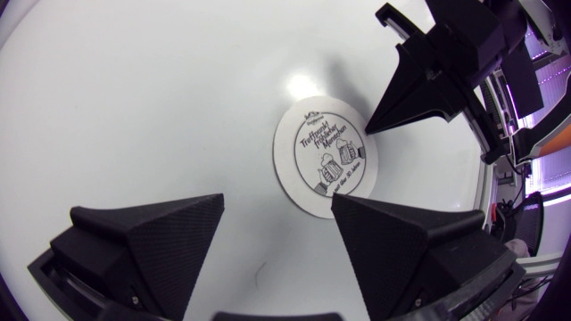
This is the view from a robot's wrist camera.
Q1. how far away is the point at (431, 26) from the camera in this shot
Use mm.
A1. From the viewpoint of this photo, the point at (431, 26) is 362 mm away.

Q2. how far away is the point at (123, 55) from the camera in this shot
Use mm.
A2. From the viewpoint of this photo, the point at (123, 55) is 124 mm away.

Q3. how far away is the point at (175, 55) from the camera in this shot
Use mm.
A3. From the viewpoint of this photo, the point at (175, 55) is 139 mm away.

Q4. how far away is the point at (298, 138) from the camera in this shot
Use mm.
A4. From the viewpoint of this photo, the point at (298, 138) is 154 mm away.

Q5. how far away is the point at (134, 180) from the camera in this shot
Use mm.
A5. From the viewpoint of this photo, the point at (134, 180) is 112 mm away.

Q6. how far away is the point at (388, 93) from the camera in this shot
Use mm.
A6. From the viewpoint of this photo, the point at (388, 93) is 142 mm away.

